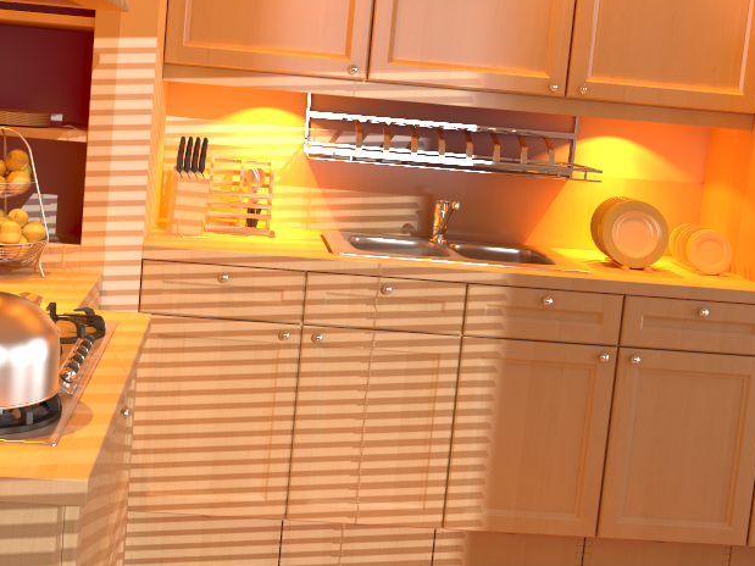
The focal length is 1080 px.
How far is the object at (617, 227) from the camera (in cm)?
332.1
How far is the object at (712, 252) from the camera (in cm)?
328.4
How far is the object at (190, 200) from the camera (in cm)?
319.0
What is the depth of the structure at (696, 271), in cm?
337.4
